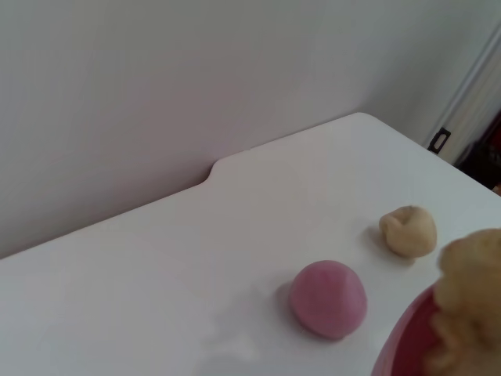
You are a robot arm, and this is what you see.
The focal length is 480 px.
What's the actual width across the small pink dome-shaped ball? (Unit: centimeters) Answer: 6 centimetres
Quick one: depth of the small pink dome-shaped ball? (Unit: centimeters) Answer: 38 centimetres
